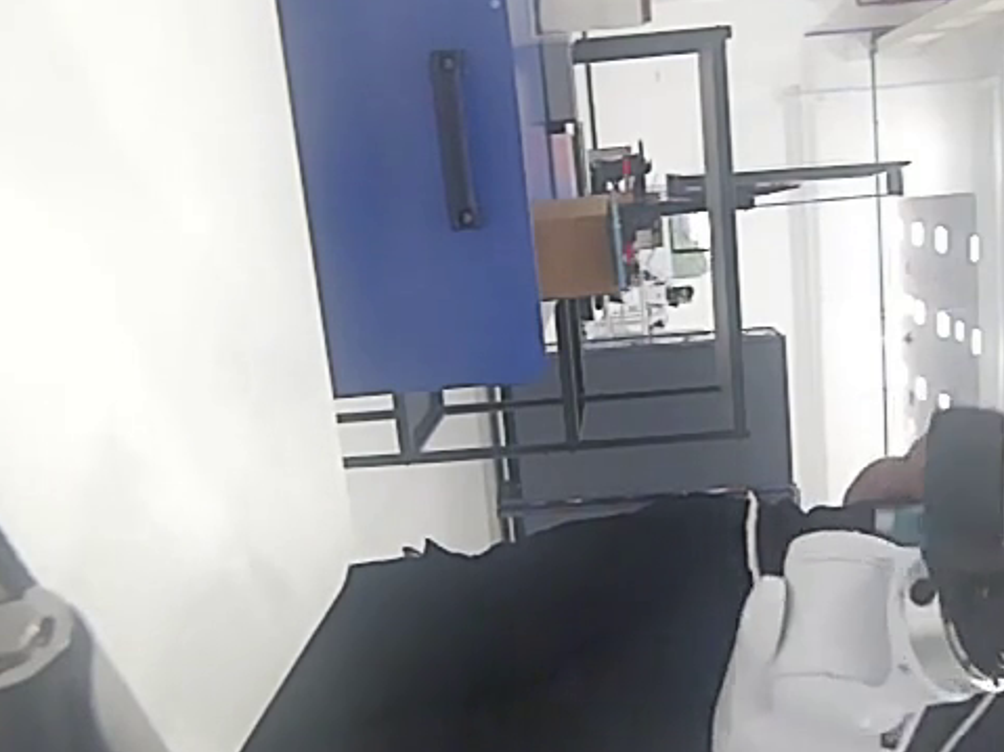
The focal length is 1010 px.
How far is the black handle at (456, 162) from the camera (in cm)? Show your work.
True span: about 13.7 cm
Edge pixels: (446, 50), (463, 229)
Span in the image = sqrt((463 - 446)^2 + (229 - 50)^2) = 180 px
Distance from the camera = focal length * true span / span in the image = 1010 * 13.7 / 180 = 76.9 cm
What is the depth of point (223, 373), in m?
0.56
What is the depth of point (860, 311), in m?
6.69
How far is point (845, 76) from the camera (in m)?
7.11
